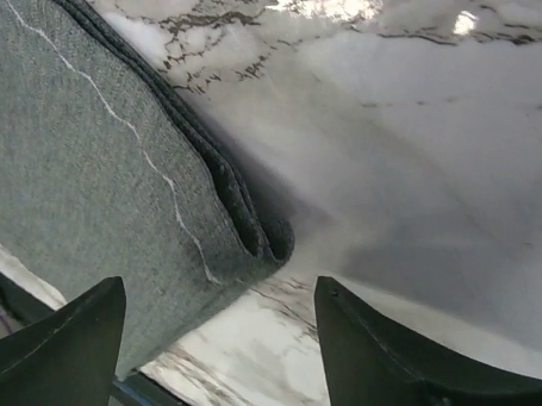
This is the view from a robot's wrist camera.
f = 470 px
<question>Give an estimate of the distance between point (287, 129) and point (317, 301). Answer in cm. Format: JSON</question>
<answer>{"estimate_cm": 5.8}</answer>
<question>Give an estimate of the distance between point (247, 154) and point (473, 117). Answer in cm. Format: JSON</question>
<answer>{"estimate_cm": 6.7}</answer>
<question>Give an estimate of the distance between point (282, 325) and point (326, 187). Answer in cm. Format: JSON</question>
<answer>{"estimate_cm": 8.4}</answer>
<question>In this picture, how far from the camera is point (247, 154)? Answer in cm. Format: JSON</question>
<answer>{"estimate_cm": 14.7}</answer>
